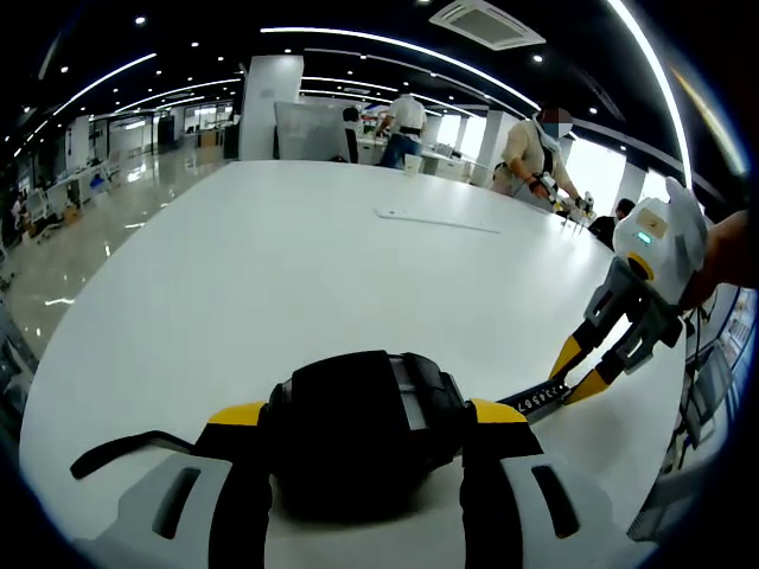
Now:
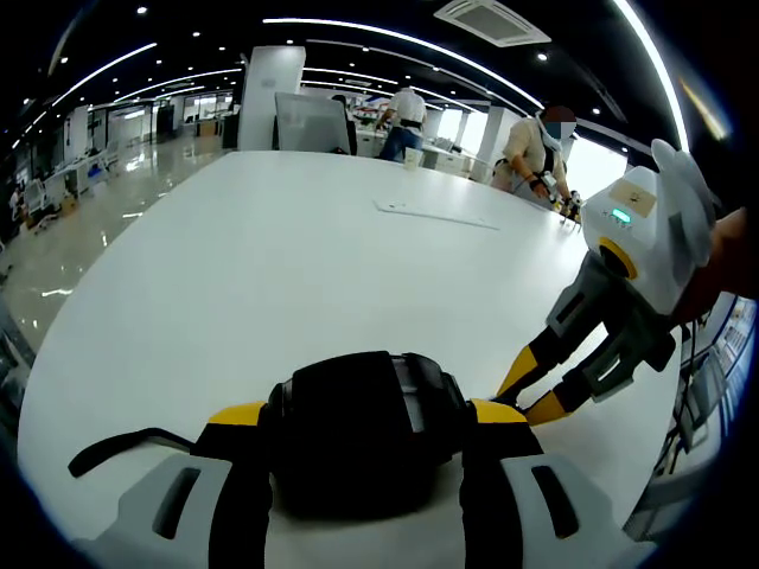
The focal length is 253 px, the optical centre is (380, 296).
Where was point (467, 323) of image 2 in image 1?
[468, 324]
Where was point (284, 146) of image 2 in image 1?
[284, 155]
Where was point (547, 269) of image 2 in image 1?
[548, 270]
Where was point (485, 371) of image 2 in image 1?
[487, 372]
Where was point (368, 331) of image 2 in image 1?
[368, 334]
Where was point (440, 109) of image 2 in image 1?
[439, 115]
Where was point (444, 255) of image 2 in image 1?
[444, 259]
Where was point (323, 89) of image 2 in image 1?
[322, 98]
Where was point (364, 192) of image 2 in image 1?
[364, 199]
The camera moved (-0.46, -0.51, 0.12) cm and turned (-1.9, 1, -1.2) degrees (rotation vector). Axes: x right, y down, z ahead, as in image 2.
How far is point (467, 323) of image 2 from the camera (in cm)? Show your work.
Same point in image 1: (468, 324)
Lens distortion: small
Corrected for the turn = (468, 324) rotated by (1.9, -1, 1.2) degrees = (462, 317)
Shift in y = 317 - 323 = -6 px, too small to triangulate
Depth ≈ 27.0 cm
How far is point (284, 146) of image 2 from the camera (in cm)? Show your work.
Same point in image 1: (284, 155)
Lens distortion: too large to triangulate
Depth ≈ 92.8 cm
